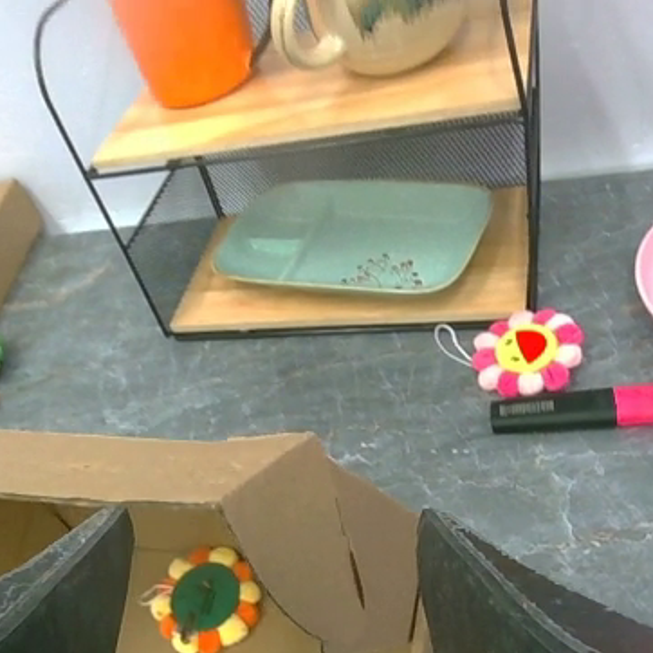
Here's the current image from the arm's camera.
Seen through the front of a slide of this image, which side holds the flower charm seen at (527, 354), right or left?
Right
If a robot correctly reported which side of the flower charm the flower toy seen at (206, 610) is on, what did it report, left or right?
Left
If the robot collected items in top-down order as shown in the photo, which of the flower toy or the flower charm would be collected later?
The flower toy
Suppose I mirror this picture across its horizontal axis. Would the flower toy then appear on the right or left?
Left
